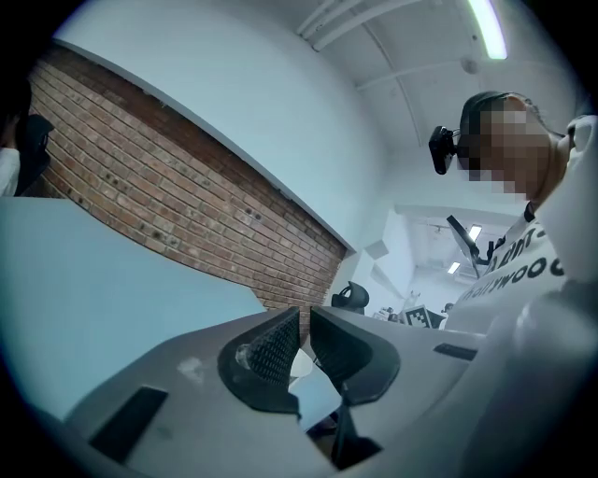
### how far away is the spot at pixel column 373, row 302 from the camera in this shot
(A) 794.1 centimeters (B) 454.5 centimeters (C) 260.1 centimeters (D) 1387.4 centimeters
(C)

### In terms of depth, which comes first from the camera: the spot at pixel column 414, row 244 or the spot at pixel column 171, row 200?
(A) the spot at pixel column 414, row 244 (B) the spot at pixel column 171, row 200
(B)

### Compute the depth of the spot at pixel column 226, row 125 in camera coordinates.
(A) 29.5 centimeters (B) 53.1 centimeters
(B)

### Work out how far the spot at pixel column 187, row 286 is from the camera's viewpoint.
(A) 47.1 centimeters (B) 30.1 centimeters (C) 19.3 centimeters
(A)

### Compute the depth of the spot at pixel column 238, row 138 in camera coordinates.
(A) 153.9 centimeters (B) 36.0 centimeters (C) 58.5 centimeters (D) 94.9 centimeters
(C)

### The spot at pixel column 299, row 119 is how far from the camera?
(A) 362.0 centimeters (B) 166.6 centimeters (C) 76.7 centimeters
(C)

